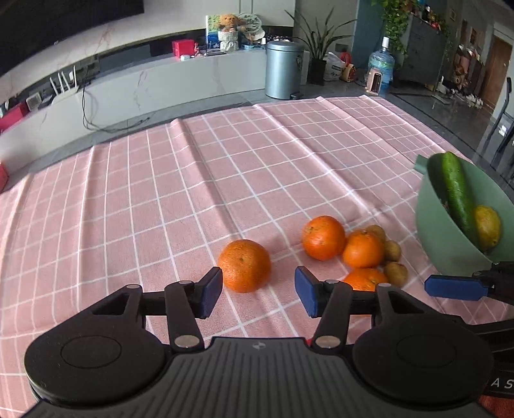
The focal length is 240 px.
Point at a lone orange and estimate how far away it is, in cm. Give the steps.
Location: (244, 265)
Edges: (237, 240), (253, 291)
Size in pixels = √((253 − 237)² + (291 − 240)²) = 53 px
Real size ≈ 4.6 cm
Depth = focal length × real size / size in pixels = 240 × 4.6 / 53 = 20.8 cm
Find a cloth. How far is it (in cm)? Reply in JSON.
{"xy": [225, 160], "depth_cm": 34.1}
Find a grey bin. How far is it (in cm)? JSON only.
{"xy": [284, 68], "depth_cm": 132.9}
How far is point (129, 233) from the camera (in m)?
0.248
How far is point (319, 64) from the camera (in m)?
1.679
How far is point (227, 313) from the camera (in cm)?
19.7
